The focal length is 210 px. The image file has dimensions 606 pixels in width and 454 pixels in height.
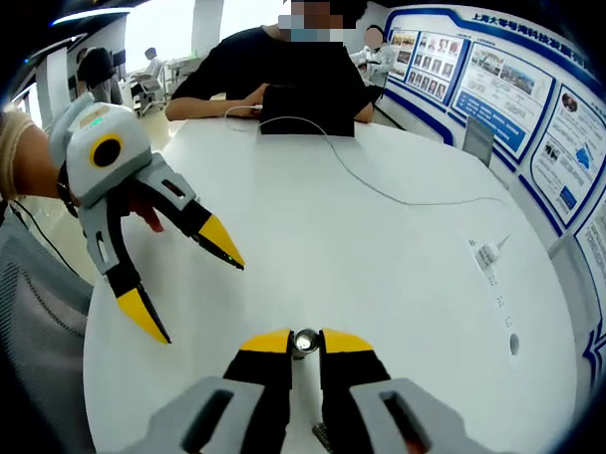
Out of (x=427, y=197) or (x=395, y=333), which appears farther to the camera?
(x=427, y=197)

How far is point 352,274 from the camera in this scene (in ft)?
0.754

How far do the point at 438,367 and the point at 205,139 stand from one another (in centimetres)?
55.4

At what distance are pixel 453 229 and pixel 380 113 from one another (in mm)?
4158

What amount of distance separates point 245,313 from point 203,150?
0.326 meters

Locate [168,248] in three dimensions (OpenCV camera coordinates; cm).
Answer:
(-16.1, 2.5, 21.5)

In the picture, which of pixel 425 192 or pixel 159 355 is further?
pixel 425 192

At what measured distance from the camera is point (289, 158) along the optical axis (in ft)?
1.216

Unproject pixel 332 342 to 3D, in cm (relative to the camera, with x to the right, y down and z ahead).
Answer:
(1.3, 5.2, 8.4)

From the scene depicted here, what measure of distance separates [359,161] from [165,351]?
436 millimetres

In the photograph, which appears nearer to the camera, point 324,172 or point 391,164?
point 324,172

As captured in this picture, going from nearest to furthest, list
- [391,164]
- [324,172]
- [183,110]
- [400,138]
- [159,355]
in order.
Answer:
1. [159,355]
2. [324,172]
3. [391,164]
4. [183,110]
5. [400,138]

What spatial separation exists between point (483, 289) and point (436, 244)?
12.0 cm

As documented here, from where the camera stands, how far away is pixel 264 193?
299mm

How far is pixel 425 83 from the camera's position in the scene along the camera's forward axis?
2.159 metres

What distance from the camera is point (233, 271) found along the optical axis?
0.212 m

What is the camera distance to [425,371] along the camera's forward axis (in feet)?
0.511

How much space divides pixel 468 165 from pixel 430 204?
0.478 m

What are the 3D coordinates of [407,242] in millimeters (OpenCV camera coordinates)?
(149, 22, 274)

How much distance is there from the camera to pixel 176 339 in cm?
15.2

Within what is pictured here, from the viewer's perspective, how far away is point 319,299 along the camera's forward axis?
205 millimetres

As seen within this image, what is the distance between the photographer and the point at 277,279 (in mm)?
214

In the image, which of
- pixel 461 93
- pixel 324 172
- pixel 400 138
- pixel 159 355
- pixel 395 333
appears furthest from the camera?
pixel 461 93
